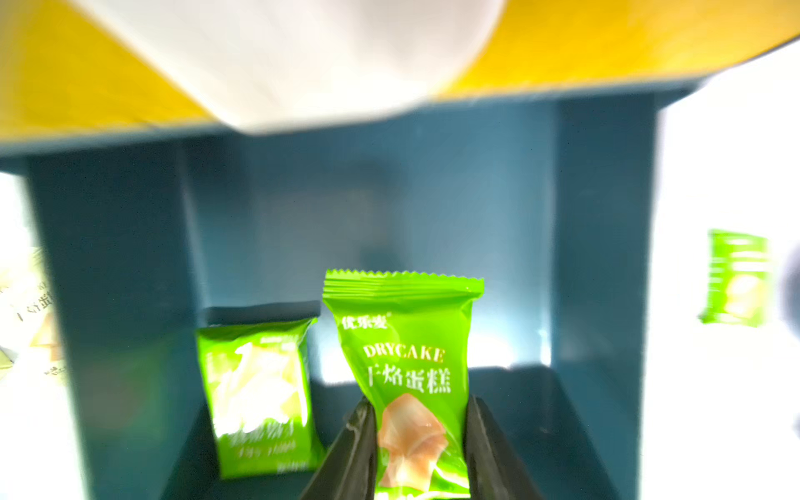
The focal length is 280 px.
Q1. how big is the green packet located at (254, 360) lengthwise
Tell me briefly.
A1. About 7.0 cm.

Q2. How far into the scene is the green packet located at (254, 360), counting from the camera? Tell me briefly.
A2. Close to 13.3 cm.

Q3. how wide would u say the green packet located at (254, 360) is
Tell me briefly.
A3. The green packet located at (254, 360): about 4.7 cm.

